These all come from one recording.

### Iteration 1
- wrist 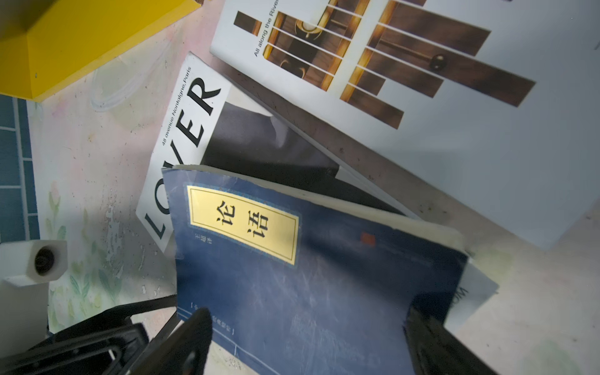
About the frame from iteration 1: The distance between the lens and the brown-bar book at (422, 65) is 13 centimetres.
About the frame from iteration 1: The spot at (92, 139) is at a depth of 35 centimetres.

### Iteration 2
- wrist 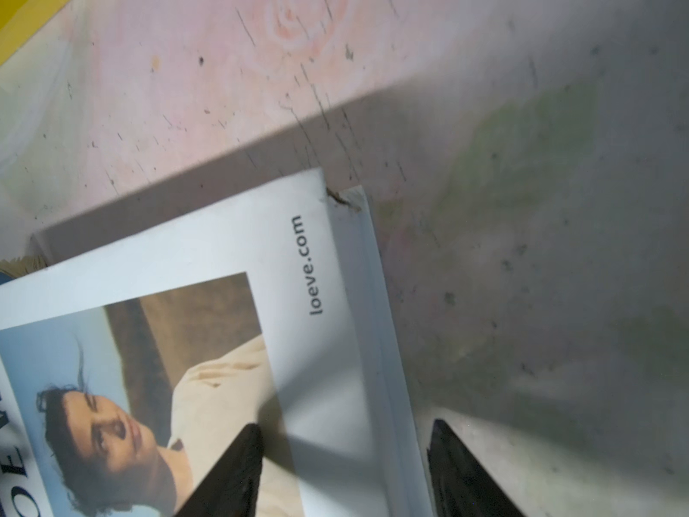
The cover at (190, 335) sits 9 centimetres from the camera.
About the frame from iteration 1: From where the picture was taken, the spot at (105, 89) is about 33 centimetres away.
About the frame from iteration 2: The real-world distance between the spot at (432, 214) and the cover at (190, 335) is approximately 9 centimetres.
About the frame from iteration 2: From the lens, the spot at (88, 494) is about 13 centimetres away.
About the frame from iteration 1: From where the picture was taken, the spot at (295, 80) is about 16 centimetres away.
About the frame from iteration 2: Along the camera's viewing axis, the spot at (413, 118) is 10 centimetres out.
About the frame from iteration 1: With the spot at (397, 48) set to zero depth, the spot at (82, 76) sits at 22 centimetres.
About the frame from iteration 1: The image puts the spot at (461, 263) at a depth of 8 centimetres.
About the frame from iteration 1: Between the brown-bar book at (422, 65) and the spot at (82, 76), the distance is 51 centimetres.
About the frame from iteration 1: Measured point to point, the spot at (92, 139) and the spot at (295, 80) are 40 centimetres apart.
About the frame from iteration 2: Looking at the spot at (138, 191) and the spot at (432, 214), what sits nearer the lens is the spot at (432, 214).
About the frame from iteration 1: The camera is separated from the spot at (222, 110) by 17 centimetres.
